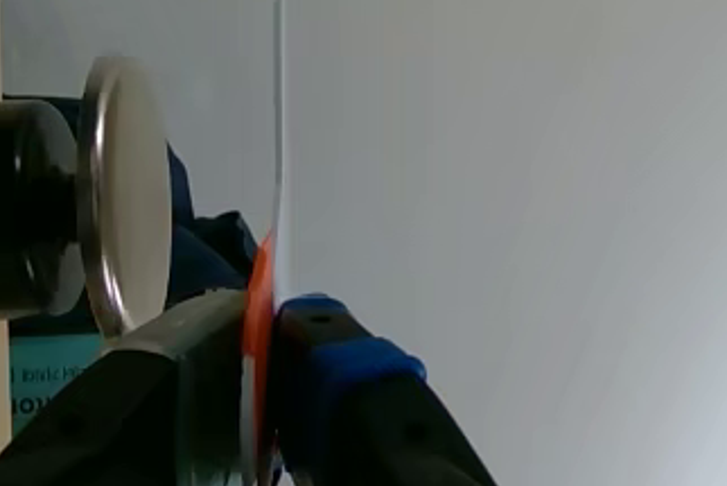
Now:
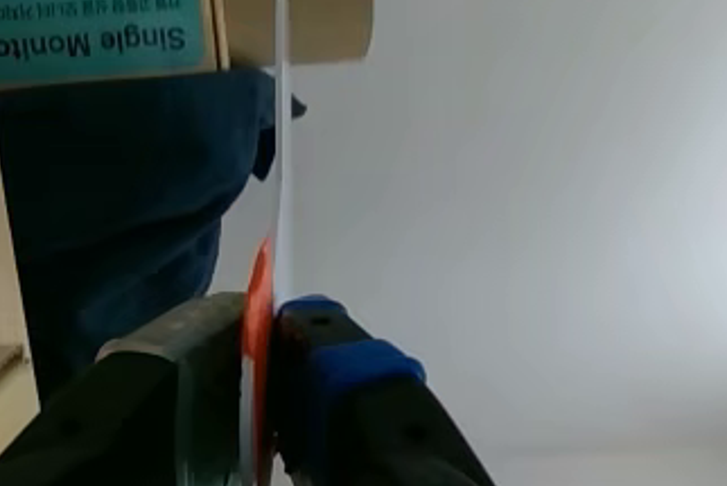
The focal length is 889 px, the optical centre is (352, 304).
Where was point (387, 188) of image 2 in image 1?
out of view
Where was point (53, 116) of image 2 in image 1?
hidden
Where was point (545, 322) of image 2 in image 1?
out of view
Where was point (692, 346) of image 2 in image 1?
out of view
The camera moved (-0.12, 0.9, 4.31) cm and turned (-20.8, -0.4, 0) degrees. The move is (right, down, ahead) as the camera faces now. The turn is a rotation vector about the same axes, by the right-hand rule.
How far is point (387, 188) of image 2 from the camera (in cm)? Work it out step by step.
In image 1: out of view, so can't triangulate
Depth by eye ≈ 143.1 cm
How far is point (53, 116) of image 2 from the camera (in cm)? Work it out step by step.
In image 1: hidden, so can't triangulate
Depth by eye ≈ 50.1 cm
